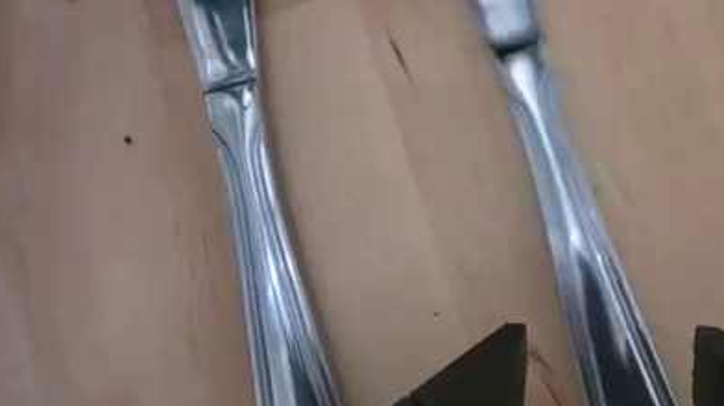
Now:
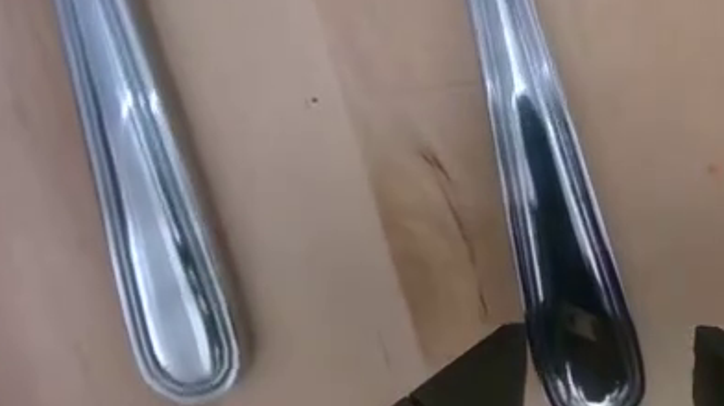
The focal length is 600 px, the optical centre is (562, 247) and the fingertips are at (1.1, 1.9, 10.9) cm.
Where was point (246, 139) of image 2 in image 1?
[379, 347]
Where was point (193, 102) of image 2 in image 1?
[333, 310]
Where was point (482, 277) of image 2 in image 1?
out of view
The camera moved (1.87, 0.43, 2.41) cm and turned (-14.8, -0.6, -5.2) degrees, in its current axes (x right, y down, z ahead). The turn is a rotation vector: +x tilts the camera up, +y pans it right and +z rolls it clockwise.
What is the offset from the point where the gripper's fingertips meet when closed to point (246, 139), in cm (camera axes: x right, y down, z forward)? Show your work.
In image 1: (379, 347)
Lens distortion: small
With the camera's turn undone = (379, 347) rotated by (14.8, 0.6, 5.2) degrees = (386, 175)
Disparity in x = 386 - 246 = 140 px
Pixels from centre = 386 - 562 = -176 px
Depth = (focal length · move right - pixels from centre · move ahead) / disparity = (600 · 1.87 - (-176) · 2.41) / 140 = (1122 - (-424.16)) / 140 = 1546.16 / 140 = 11.0 cm
Right of the camera = (x - centre x) · depth / focal length = (246 - 562) · 11.0 / 600 = -5.8 cm
Down from the camera = (y - centre y) · depth / focal length = (139 - 247) · 11.0 / 600 = -2.0 cm
Offset = (right, down, depth) - fingertips = (-5.8, -2.0, 11.0) - (1.1, 1.9, 10.9) = (-6.9, -3.9, 0.1) cm
Between the fingers? no
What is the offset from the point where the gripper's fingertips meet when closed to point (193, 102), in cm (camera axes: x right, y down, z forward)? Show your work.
In image 1: (333, 310)
Lens distortion: small
With the camera's turn undone = (333, 310) rotated by (14.8, 0.6, 5.2) degrees = (340, 133)
Disparity in x = 340 - 193 = 147 px
Pixels from centre = 340 - 562 = -222 px
Depth = (focal length · move right - pixels from centre · move ahead) / disparity = (600 · 1.87 - (-222) · 2.41) / 147 = (1122 - (-535.02)) / 147 = 1657.02 / 147 = 11.3 cm
Right of the camera = (x - centre x) · depth / focal length = (193 - 562) · 11.3 / 600 = -6.9 cm
Down from the camera = (y - centre y) · depth / focal length = (102 - 247) · 11.3 / 600 = -2.7 cm
Offset = (right, down, depth) - fingertips = (-6.9, -2.7, 11.3) - (1.1, 1.9, 10.9) = (-8.0, -4.6, 0.4) cm
Between the fingers? no
